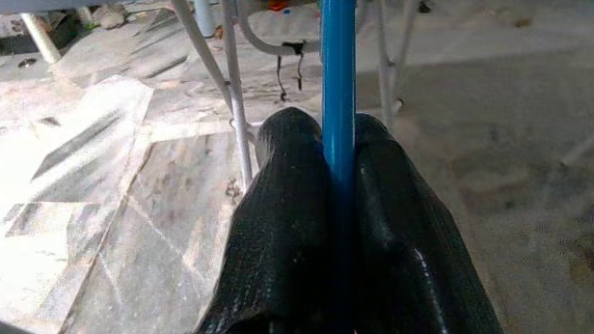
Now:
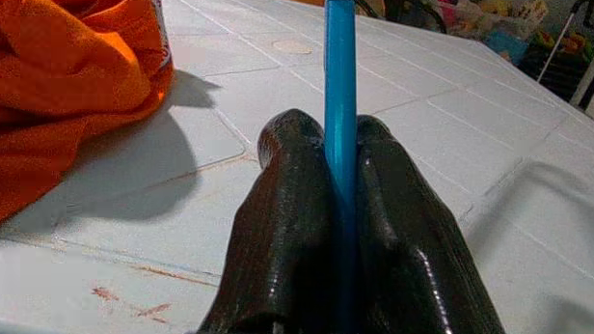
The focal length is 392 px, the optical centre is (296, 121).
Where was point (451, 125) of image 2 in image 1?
out of view
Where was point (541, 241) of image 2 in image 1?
out of view
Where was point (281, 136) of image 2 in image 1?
on the gripper
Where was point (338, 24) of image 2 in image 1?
moved
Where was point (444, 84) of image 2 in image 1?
out of view
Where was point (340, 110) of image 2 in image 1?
moved
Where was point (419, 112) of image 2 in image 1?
out of view
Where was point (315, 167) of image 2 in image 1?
on the gripper
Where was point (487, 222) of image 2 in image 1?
out of view
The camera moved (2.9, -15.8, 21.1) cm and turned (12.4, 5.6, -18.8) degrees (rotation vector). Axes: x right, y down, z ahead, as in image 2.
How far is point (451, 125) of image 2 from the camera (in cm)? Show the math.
Same point in image 1: out of view, so can't triangulate
Depth by eye ≈ 34.1 cm
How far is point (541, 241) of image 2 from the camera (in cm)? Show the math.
Same point in image 1: out of view, so can't triangulate
Depth by eye ≈ 20.9 cm
